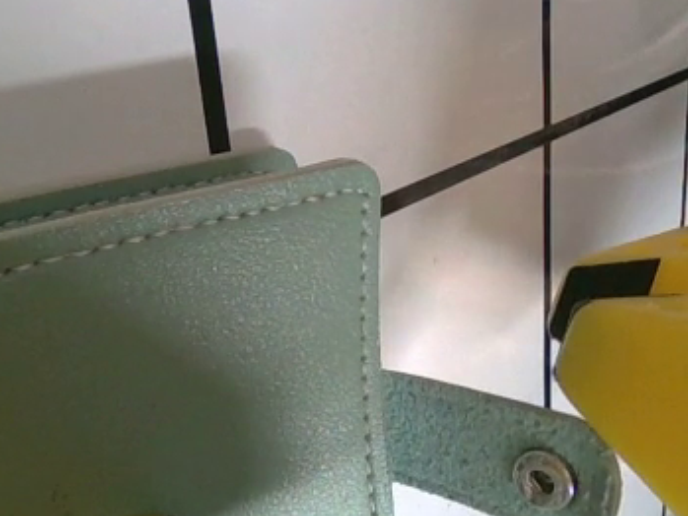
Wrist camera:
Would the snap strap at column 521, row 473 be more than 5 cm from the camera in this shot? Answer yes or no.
Yes.
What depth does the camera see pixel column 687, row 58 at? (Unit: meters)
0.254 m.
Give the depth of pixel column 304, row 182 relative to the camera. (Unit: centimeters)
9.6 cm.
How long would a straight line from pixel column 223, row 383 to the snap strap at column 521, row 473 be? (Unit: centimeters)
4.6 cm.
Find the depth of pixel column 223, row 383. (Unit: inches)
3.7 in.
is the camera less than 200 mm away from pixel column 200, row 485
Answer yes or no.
Yes.
